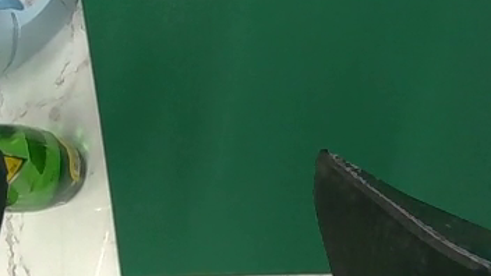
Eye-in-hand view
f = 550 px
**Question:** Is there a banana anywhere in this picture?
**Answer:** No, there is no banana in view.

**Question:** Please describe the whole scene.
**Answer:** A large, plain dark green surface fills most of the view, next to a white marble-patterned surface on the left. A green bottle-like object and part of a pale bluish, see-through item sit at the left edge. A dark, pointed shape, probably a finger of the gripper, reaches in from the lower right.

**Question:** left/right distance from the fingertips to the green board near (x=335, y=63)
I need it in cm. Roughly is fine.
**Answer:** right 12 centimeters

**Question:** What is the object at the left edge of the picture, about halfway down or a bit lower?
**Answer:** It looks like a shiny green bottle with some yellow on it, partly cut off by the edge of the picture.

